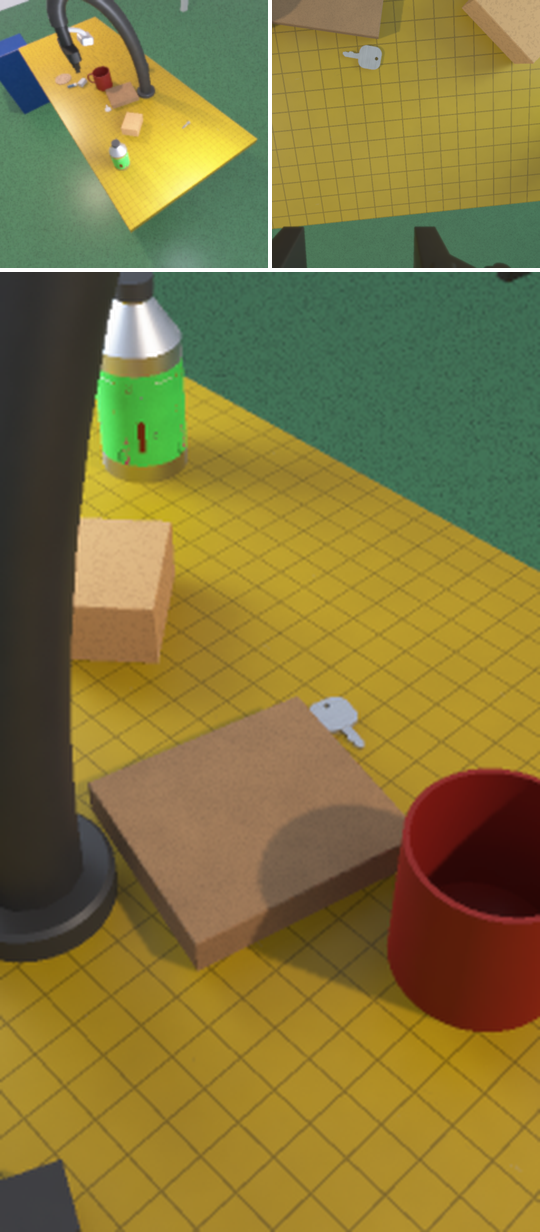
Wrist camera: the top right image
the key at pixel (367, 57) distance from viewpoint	33.6 cm
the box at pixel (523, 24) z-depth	30.8 cm
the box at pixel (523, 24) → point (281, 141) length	30.4 cm
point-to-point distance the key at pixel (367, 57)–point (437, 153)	14.9 cm
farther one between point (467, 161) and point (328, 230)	Point (328, 230)
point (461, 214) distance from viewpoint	142.2 cm
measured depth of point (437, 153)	37.7 cm
